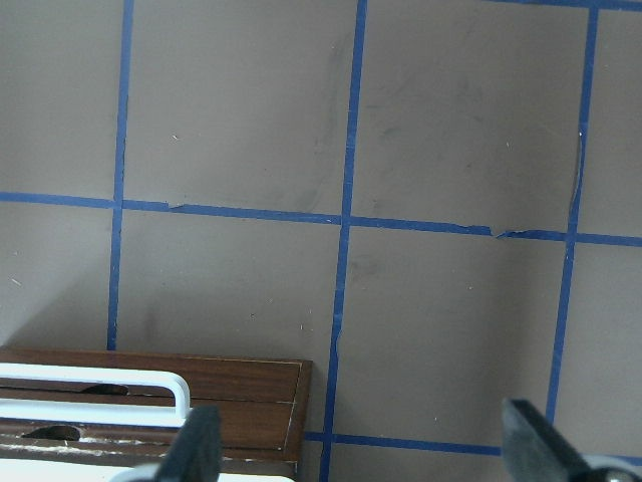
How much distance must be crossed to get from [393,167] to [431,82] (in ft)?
0.311

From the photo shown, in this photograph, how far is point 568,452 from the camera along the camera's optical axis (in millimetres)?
112

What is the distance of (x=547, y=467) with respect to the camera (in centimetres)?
11.5

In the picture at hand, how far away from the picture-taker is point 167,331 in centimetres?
50.9

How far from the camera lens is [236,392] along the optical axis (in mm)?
428

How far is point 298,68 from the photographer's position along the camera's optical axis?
48.3 cm

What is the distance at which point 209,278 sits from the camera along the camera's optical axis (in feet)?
1.651

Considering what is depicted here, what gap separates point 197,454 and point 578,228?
18.82 inches

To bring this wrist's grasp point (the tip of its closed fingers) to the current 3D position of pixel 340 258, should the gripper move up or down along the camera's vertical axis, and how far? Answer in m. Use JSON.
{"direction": "up", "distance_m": 0.038}

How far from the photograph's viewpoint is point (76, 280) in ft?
1.665

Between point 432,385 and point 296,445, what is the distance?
0.229 meters

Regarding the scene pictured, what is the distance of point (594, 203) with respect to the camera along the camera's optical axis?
485 millimetres

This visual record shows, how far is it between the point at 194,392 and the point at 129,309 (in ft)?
0.462

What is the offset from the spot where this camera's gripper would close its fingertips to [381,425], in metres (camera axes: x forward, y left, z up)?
(0.347, -0.049, -0.144)

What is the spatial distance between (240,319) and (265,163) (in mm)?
171

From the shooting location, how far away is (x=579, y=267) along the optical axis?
0.490m

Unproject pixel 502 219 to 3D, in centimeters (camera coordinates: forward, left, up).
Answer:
(48.8, -18.4, 2.0)

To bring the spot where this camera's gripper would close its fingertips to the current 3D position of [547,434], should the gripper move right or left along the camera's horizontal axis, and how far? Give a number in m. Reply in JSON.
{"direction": "right", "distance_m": 0.047}

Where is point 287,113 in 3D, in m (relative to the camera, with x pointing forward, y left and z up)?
(0.486, 0.042, 0.130)

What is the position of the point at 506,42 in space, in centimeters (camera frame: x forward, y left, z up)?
(47.6, -18.4, 20.1)

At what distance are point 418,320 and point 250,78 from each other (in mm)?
312

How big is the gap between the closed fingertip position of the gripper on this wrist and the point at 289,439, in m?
0.192
